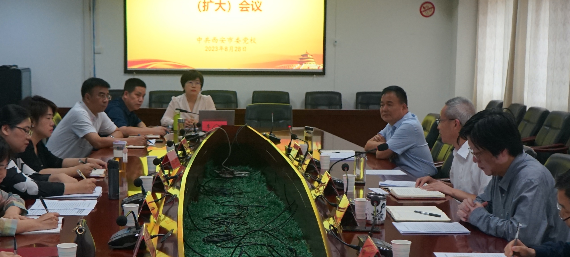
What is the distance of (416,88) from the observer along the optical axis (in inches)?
353

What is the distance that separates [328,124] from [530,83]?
7.10 feet

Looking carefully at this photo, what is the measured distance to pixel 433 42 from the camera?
29.3 ft

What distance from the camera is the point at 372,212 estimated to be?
252cm

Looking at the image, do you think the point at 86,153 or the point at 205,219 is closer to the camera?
the point at 205,219

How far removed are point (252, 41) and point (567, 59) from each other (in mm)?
3859

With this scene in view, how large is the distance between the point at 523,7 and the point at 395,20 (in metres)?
1.95

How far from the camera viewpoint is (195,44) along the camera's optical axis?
8553mm

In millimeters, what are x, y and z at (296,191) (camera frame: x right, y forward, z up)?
(62, 3648, -344)

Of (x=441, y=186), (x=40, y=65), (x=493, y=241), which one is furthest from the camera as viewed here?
(x=40, y=65)

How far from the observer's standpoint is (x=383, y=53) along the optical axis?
889cm

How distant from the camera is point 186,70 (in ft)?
28.2

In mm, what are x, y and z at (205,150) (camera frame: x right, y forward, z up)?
(-594, 4940, -162)

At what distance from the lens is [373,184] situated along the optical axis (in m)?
3.42

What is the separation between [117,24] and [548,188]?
275 inches

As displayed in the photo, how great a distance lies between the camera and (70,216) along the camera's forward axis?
264 cm

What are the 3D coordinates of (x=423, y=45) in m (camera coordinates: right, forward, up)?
(1.82, 8.92, 1.10)

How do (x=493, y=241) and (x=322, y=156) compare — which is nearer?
(x=493, y=241)

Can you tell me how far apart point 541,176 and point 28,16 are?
24.9 ft

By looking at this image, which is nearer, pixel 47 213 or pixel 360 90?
pixel 47 213

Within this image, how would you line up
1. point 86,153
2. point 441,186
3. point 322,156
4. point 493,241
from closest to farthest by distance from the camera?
point 493,241 → point 441,186 → point 322,156 → point 86,153

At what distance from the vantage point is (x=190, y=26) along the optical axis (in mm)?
8513

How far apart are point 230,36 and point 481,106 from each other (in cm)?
330
